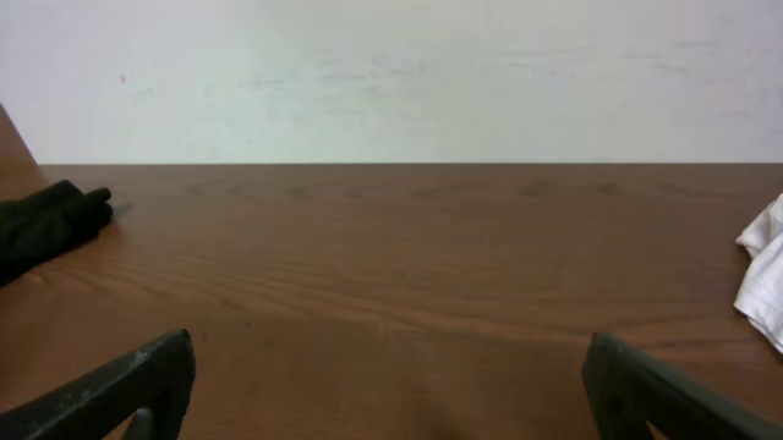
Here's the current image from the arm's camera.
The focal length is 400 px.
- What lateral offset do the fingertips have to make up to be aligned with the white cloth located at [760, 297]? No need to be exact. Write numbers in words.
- Right twenty-seven centimetres
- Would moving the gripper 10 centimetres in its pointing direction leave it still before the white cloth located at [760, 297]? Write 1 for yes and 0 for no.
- 1
